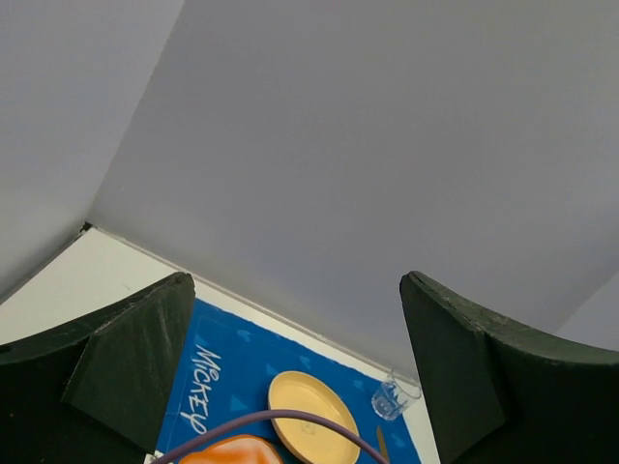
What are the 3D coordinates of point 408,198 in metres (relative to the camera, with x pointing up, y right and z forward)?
(0.088, 0.220, 0.862)

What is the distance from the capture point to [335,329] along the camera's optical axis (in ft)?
3.257

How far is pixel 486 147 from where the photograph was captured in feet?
2.714

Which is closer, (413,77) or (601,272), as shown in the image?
(413,77)

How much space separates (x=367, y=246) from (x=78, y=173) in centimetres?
60.4

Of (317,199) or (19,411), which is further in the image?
(317,199)

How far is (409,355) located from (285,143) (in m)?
0.672

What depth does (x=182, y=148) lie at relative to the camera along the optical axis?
2.543ft

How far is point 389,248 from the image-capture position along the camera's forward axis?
0.911 metres

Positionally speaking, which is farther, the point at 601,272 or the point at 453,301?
the point at 601,272

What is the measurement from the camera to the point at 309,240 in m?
0.884

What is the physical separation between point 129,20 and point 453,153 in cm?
65.2

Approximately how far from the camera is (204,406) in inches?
23.09

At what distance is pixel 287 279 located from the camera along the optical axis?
0.921 meters

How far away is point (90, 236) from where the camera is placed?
30.20 inches

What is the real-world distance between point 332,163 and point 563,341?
756mm

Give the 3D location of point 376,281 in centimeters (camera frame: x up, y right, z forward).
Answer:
(-11.1, 16.1, 94.5)

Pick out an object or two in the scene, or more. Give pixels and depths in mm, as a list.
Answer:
- plate [311,394]: 751 mm
